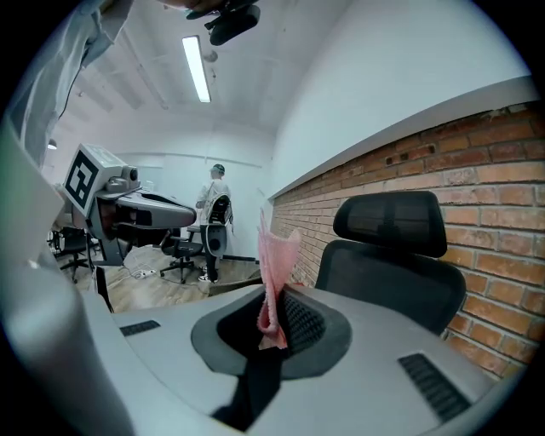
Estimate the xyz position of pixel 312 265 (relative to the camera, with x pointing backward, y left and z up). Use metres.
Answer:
(-0.950, -0.300, -0.373)

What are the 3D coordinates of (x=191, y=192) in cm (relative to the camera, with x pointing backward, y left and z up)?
(-253.4, 183.8, 57.4)

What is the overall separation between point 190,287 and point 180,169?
8.220 ft

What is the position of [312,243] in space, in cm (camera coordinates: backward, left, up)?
(-100.0, -31.5, -20.5)

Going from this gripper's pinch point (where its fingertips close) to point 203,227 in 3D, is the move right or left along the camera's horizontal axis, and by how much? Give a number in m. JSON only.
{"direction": "left", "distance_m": 0.991}

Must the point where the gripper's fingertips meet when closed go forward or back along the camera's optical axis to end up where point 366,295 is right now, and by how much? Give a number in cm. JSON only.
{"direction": "forward", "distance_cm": 23.0}

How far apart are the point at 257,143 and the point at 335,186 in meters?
2.632

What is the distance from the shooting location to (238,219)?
9.084 feet

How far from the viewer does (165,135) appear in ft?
7.373

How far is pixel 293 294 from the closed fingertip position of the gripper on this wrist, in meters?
0.029

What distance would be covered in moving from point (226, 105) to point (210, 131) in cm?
70.6

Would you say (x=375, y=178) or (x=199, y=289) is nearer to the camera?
(x=375, y=178)

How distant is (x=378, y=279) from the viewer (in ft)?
1.082

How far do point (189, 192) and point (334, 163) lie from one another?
289.5cm

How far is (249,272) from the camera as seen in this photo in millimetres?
2255

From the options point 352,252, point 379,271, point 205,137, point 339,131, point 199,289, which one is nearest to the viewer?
point 379,271

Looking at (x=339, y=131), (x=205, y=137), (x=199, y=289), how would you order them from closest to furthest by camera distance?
1. (x=339, y=131)
2. (x=199, y=289)
3. (x=205, y=137)

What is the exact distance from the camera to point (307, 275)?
983 millimetres

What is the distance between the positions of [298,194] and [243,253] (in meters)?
1.968

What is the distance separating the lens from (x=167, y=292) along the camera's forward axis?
1.160m

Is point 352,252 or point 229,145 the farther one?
point 229,145

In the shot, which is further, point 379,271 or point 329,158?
point 329,158

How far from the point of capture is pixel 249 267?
8.108 feet

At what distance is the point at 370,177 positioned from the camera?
1.776 feet

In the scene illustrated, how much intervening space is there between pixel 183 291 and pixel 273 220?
6.358 ft

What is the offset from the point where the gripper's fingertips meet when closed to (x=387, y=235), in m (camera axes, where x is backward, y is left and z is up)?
(-0.201, -0.344, 0.000)

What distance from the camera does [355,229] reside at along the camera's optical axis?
1.346 feet
